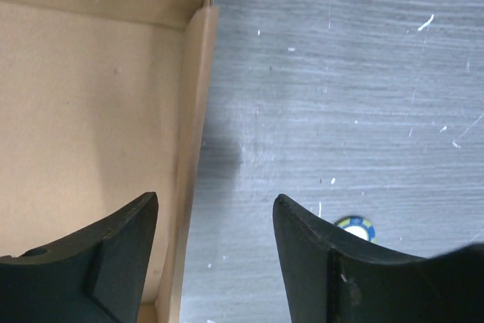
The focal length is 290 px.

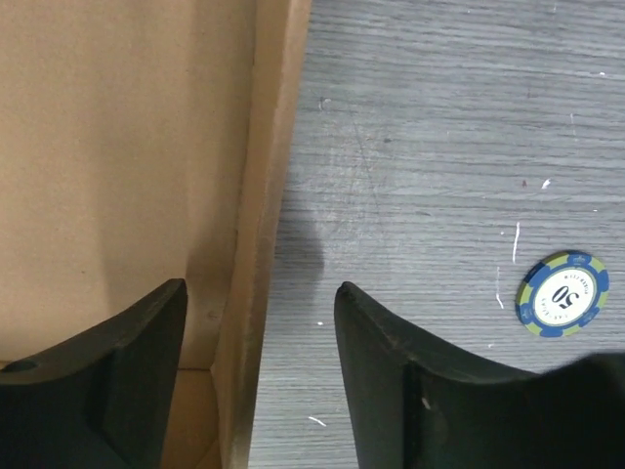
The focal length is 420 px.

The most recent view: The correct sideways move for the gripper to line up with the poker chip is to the right.
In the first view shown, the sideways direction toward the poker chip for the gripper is right.
